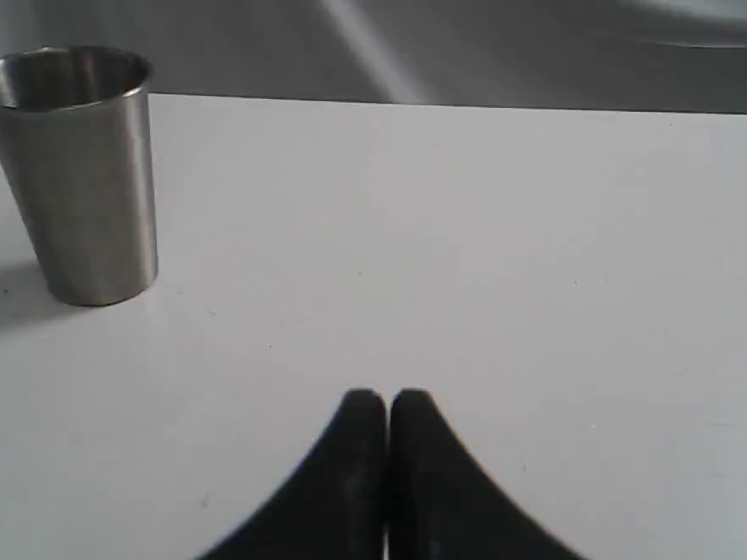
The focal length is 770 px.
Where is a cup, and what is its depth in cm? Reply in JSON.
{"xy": [88, 182], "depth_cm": 38.7}
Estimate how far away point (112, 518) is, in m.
0.318
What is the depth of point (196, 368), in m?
0.396
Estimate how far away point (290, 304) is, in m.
0.445
